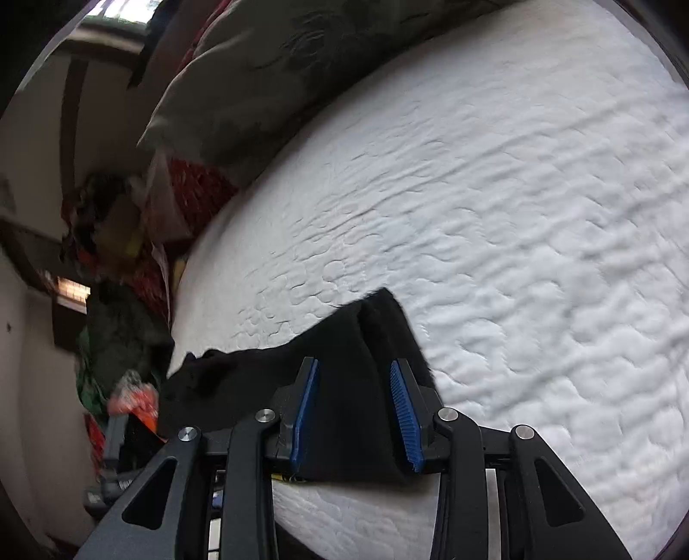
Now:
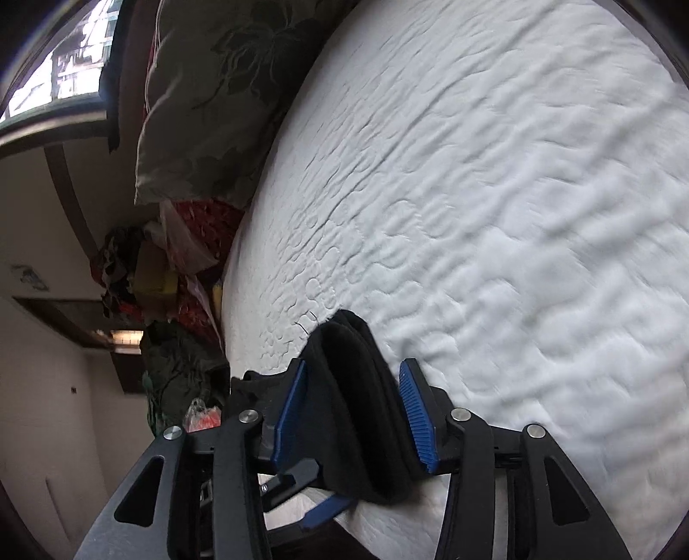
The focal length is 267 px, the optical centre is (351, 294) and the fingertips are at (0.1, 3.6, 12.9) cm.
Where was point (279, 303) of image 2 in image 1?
[281, 280]
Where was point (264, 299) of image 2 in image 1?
[259, 274]
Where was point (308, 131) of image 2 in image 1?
[358, 129]
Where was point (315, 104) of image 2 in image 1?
[372, 107]
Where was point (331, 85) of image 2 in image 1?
[399, 97]
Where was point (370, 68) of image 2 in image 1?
[444, 97]
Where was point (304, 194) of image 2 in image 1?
[343, 183]
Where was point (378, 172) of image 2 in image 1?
[442, 182]
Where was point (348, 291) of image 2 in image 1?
[385, 277]
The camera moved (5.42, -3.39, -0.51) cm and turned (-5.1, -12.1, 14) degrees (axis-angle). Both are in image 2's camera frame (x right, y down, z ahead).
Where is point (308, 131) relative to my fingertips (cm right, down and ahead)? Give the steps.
In image 1: (358, 129)
Lens distortion: large, but it mostly cancels out here
Without the rotation = (358, 129) rotated by (5.1, 12.1, -14) degrees = (370, 88)
Shift in x = 370 − 308 = 62 px
Pixels from centre = 370 − 351 = 19 px
Depth = (focal length × move right − pixels from centre × move ahead) ÷ shift = (267 × 5.42 − 19 × (-0.51)) ÷ 62 = (1447.14 − (-9.69)) ÷ 62 = 1456.83 ÷ 62 = 23.5 cm
Right of the camera ≈ -4.5 cm
Down from the camera ≈ -16.8 cm
Offset = (right, down, depth) − fingertips = (-4.5, -16.8, 23.5) − (0.1, 3.6, 12.9) = (-4.6, -20.4, 10.6) cm
Is that point where the fingertips would close? no
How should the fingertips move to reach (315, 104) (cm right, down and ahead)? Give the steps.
In image 1: (372, 107)
Lens distortion: large, but it mostly cancels out here
Without the rotation = (372, 107) rotated by (5.1, 12.1, -14) degrees = (379, 58)
Shift in x = 379 − 315 = 64 px
Pixels from centre = 379 − 351 = 28 px
Depth = (focal length × move right − pixels from centre × move ahead) ÷ shift = (267 × 5.42 − 28 × (-0.51)) ÷ 64 = (1447.14 − (-14.28)) ÷ 64 = 1461.42 ÷ 64 = 22.8 cm
Right of the camera ≈ -3.9 cm
Down from the camera ≈ -20.3 cm
Offset = (right, down, depth) − fingertips = (-3.9, -20.3, 22.8) − (0.1, 3.6, 12.9) = (-4.0, -23.9, 9.9) cm
Is that point where the fingertips would close? no
